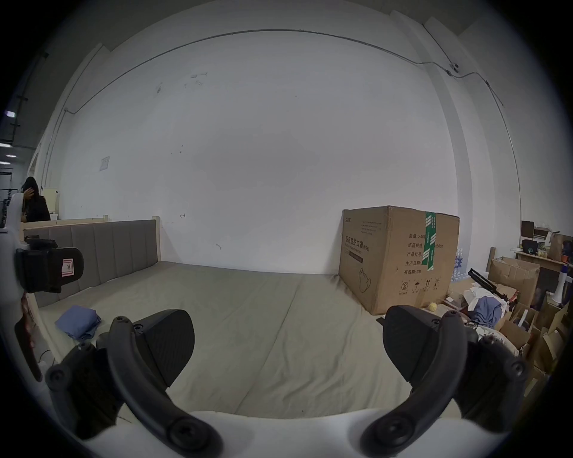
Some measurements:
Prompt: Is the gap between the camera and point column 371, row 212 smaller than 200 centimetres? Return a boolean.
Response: True

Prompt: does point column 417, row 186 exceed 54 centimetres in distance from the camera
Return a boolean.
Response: True

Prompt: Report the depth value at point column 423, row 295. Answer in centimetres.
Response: About 64.3 centimetres.

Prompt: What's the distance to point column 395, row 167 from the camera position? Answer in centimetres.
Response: About 122.6 centimetres.

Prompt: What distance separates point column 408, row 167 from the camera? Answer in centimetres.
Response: About 122.6 centimetres.

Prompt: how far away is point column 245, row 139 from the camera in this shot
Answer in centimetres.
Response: About 119.9 centimetres.

